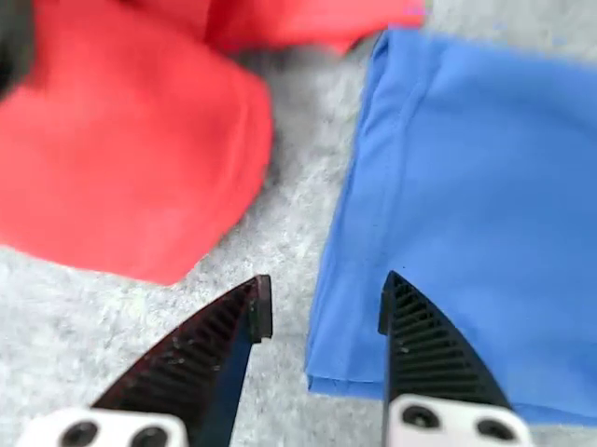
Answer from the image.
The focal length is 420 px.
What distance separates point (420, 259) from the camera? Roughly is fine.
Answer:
177 millimeters
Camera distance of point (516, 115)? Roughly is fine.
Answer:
161 millimeters
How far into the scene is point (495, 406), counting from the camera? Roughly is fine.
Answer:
78 millimeters
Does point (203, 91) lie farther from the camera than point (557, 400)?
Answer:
No
